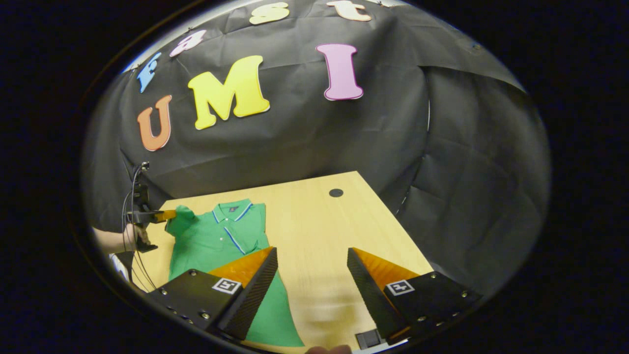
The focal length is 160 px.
- How far back from the lens is the point at (x=202, y=188), in m?
- 0.654 m
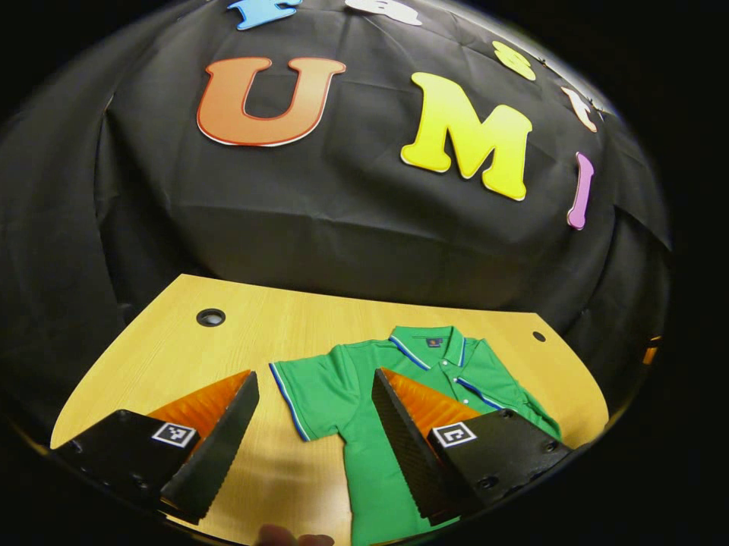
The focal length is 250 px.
- How far back from the lens is the point at (x=259, y=432), in m?
- 0.190 m
